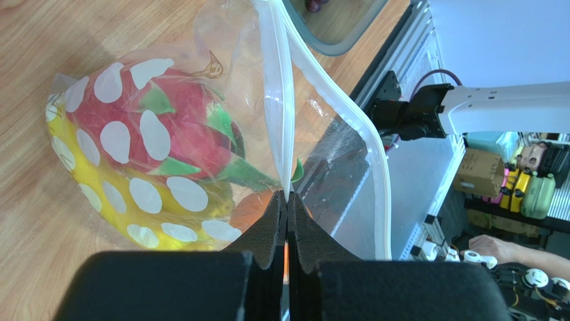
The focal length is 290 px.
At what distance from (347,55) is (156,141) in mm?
410

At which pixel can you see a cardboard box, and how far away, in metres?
[473,170], 3.068 metres

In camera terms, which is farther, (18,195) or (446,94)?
(446,94)

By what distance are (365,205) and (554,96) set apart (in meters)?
0.362

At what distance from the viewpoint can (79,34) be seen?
0.828 feet

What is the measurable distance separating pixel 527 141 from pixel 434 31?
363.0 cm

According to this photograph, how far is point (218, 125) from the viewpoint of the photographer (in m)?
0.168

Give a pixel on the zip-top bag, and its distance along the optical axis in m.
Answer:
(134, 133), 0.183 m

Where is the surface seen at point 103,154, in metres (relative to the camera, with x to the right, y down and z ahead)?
(-0.130, -0.006, 0.201)

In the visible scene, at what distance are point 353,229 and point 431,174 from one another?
389 mm

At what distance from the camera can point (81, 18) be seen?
25.2 cm

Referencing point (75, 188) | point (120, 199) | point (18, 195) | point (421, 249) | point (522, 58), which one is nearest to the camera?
point (120, 199)

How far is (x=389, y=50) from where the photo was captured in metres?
0.587

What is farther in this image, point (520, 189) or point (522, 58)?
point (520, 189)

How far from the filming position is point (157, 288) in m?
0.031

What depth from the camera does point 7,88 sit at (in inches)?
9.02

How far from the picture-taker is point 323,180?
517 mm

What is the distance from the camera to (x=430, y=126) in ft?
1.552

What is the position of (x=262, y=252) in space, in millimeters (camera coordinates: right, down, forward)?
(-7, 23, 76)

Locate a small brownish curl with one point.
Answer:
(213, 65)
